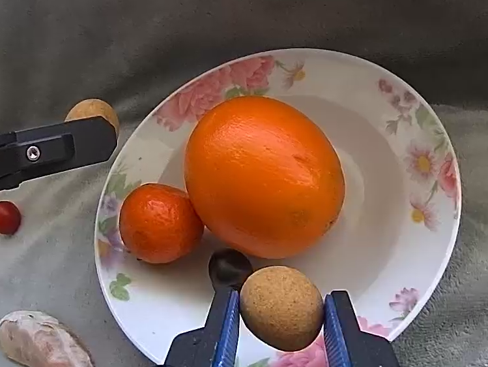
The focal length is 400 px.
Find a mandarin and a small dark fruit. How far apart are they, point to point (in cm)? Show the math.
Mandarin: pixel (161, 223), depth ~ 17.1 cm
Small dark fruit: pixel (226, 269), depth ~ 17.6 cm
Difference in the image plane ~ 3.5 cm
Depth difference = 17.6 - 17.1 = 0.5 cm
Total distance = sqrt(difference in the image plane**2 + depth difference**2) = sqrt(3.5**2 + 0.5**2) = 3.5 cm
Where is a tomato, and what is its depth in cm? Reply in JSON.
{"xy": [6, 219], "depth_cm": 24.7}
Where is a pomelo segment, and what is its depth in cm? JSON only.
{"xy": [50, 356], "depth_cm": 17.5}
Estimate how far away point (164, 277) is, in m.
0.189
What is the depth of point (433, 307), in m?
0.160
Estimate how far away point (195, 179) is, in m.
0.168
